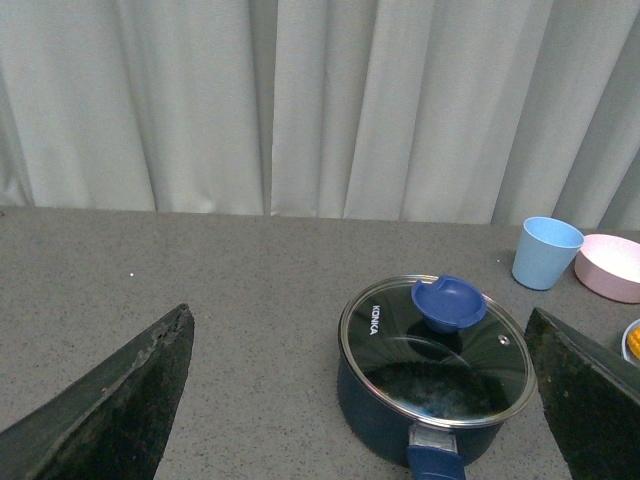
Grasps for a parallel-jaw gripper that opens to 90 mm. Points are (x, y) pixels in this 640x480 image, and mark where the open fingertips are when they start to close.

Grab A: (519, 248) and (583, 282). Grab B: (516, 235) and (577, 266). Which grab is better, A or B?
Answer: B

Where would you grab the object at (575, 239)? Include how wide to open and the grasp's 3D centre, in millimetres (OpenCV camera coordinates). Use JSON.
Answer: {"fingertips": [[512, 237], [580, 261]], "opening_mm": 90, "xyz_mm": [319, 4, 558]}

